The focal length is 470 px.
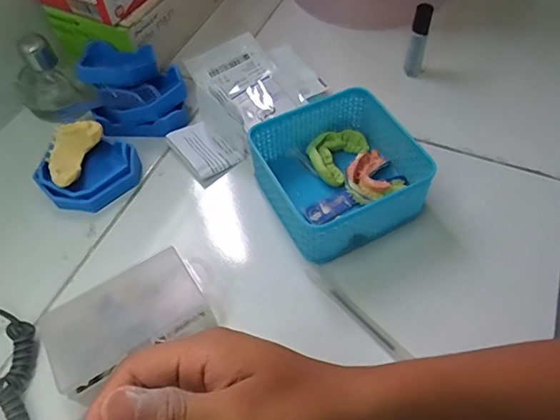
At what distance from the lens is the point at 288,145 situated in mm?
471

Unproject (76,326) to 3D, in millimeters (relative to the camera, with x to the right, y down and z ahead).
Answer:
(-159, 91, 378)

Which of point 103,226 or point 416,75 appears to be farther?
point 416,75

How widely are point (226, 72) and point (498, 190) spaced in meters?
0.323

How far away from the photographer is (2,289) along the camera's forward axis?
16.88 inches

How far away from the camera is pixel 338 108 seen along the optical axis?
46.9cm

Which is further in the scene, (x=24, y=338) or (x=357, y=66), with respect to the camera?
(x=357, y=66)

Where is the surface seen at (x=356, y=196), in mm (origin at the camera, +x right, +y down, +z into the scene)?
(70, -13, 432)

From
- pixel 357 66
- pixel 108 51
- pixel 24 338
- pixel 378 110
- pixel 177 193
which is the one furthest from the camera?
pixel 177 193

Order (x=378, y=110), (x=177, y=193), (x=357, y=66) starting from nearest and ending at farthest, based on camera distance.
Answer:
(x=378, y=110), (x=357, y=66), (x=177, y=193)

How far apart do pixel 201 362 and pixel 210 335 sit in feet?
0.046

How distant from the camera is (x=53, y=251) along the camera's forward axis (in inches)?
17.64

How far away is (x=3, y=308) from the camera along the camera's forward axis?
41.6 cm

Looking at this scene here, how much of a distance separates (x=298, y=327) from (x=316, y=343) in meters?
0.020

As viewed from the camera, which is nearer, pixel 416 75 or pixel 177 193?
pixel 416 75

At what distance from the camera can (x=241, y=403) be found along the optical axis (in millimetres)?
217

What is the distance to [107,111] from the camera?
1.671 ft

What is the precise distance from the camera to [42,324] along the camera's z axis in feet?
1.251

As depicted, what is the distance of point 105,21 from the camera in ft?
1.642

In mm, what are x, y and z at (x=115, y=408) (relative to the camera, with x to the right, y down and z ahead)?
(-70, 85, 206)

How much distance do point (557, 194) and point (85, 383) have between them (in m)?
0.450

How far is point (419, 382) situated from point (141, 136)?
1.267 ft

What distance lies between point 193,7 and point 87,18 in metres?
0.133
